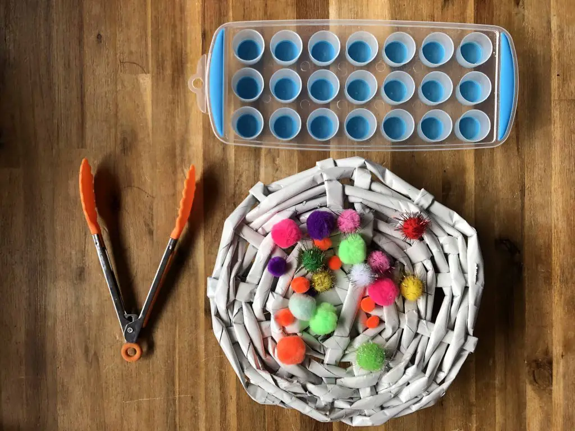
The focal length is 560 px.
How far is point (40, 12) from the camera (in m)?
0.507
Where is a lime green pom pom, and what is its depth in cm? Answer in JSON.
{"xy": [324, 319], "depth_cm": 45.5}
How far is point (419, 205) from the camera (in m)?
0.459
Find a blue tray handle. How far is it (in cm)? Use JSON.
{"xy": [506, 87], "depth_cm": 49.5}
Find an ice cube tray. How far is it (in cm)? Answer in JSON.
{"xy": [363, 79], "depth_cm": 50.6}
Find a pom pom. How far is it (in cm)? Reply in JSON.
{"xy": [413, 225], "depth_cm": 44.7}
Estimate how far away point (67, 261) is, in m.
0.509
